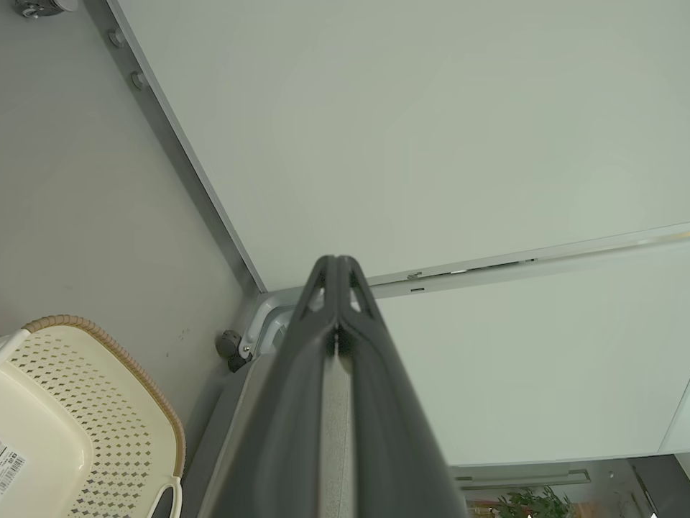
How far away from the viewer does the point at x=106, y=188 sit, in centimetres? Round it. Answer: 60
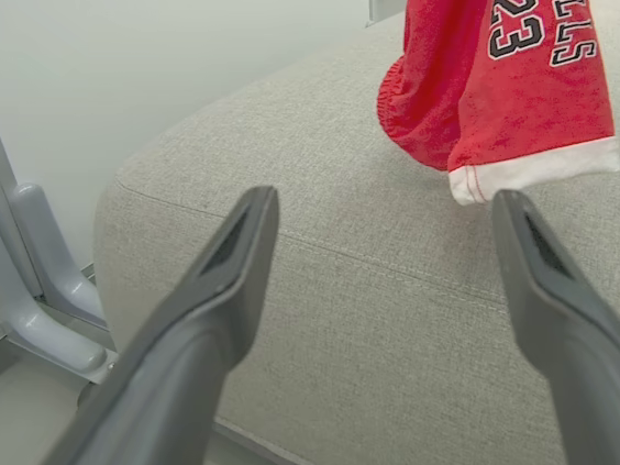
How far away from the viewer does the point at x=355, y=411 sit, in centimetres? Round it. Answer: 41
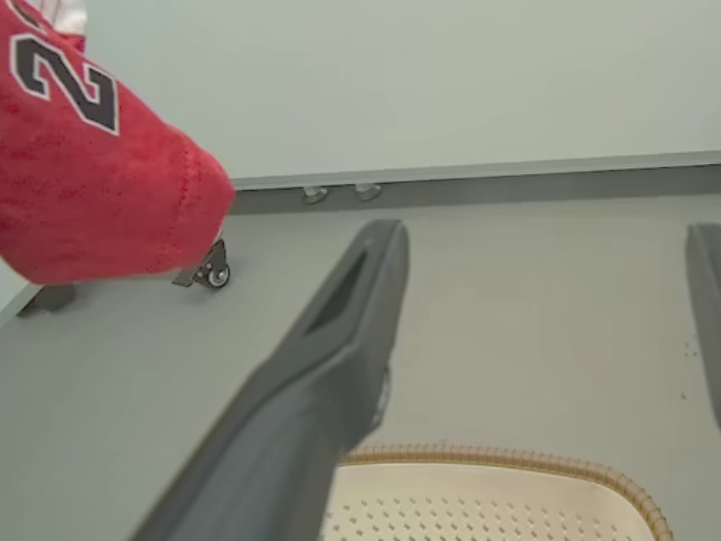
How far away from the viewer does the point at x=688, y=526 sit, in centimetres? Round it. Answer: 56
